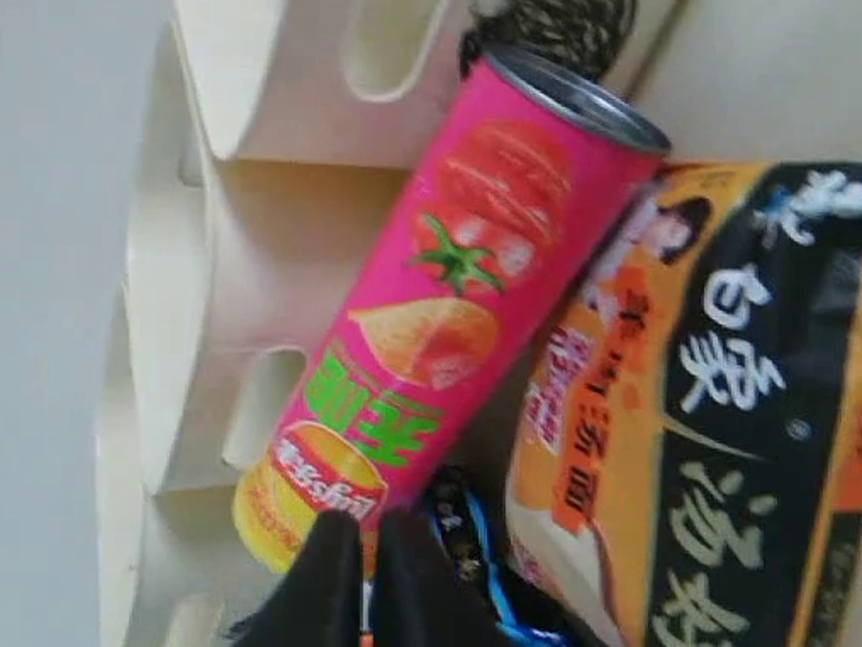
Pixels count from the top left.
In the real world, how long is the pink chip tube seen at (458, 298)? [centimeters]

21.7 centimeters

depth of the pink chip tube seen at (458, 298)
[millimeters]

274 millimeters

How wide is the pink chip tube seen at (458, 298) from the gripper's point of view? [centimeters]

6.2 centimeters

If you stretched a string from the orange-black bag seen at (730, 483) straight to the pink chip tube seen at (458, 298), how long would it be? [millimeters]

102 millimeters

